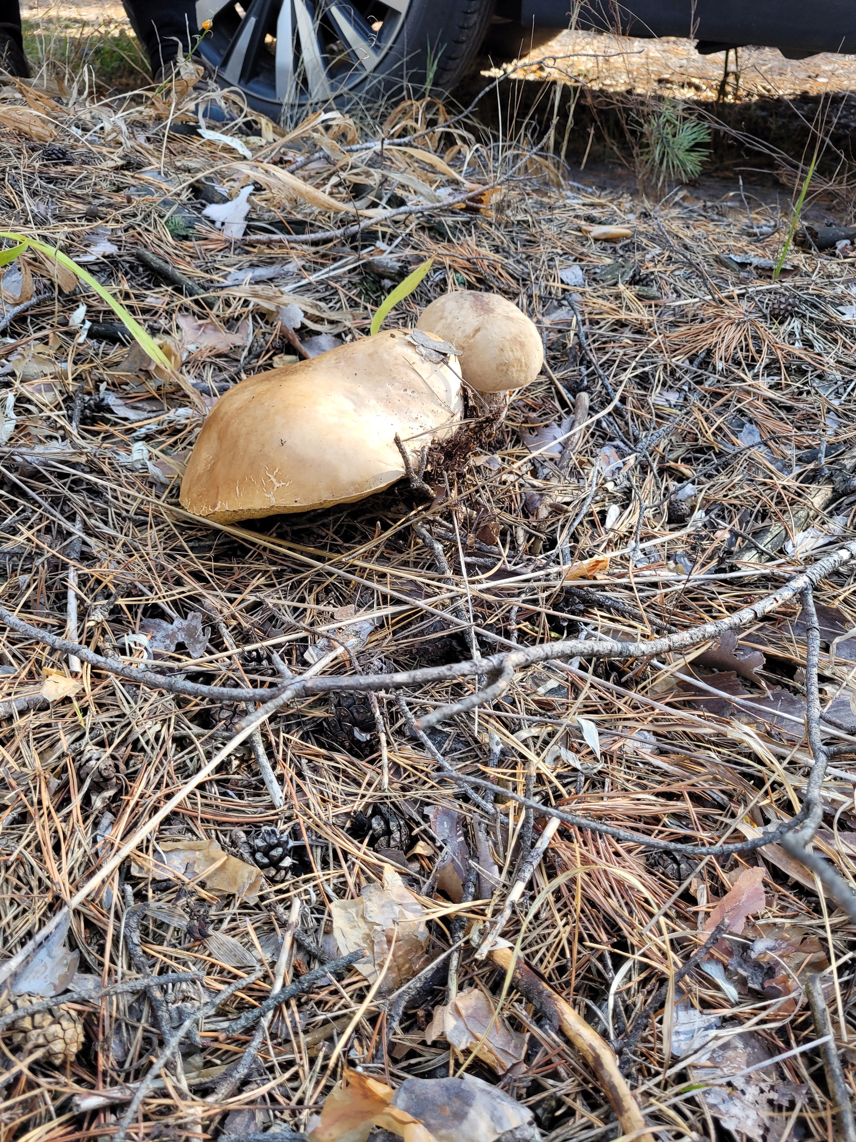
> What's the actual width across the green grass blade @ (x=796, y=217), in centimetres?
I'd estimate 0.5 centimeters.
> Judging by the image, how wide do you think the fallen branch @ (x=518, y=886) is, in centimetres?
It measures about 0.4 centimeters.
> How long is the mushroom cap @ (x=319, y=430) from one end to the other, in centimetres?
Approximately 14.5 centimeters.
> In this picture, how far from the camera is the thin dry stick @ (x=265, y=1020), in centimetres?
I'd estimate 32.8 centimeters.
